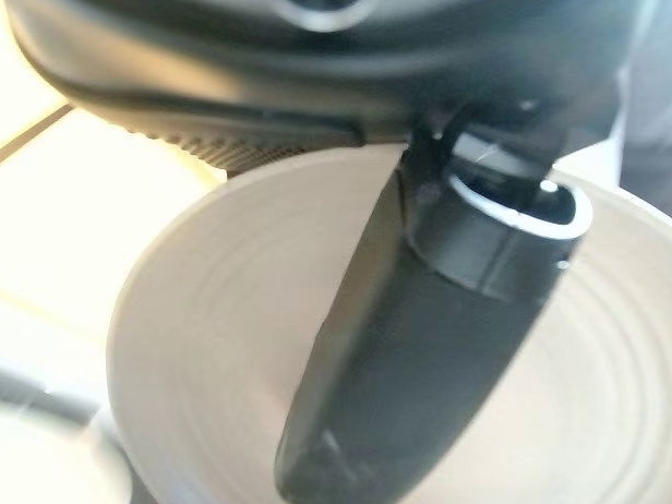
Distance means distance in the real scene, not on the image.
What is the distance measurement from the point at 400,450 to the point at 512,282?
40 mm

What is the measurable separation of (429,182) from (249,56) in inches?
1.16

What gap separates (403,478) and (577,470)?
11.0cm

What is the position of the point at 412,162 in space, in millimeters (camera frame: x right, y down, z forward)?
(12, -14, 53)

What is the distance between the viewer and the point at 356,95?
0.05 meters

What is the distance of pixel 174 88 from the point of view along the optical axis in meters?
0.05

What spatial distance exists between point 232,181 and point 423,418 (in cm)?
7.3

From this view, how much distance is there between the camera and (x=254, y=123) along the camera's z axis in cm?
5.5

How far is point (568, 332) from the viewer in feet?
0.39

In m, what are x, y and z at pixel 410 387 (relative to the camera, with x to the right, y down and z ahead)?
(0.013, 0.025, 0.058)

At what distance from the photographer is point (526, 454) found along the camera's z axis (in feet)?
0.43

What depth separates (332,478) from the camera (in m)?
0.07

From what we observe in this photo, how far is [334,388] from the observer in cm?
6.0

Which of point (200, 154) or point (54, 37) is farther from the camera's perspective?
point (200, 154)

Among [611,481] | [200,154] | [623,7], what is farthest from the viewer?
[611,481]

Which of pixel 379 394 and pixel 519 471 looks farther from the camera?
pixel 519 471

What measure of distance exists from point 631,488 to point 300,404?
0.14 metres

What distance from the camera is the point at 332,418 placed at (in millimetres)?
62

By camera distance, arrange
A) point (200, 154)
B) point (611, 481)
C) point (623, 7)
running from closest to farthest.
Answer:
1. point (623, 7)
2. point (200, 154)
3. point (611, 481)

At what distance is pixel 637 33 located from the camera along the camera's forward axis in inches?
1.49

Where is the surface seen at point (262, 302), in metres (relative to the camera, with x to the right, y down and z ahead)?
(-0.029, 0.020, 0.131)

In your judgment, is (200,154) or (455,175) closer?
(455,175)
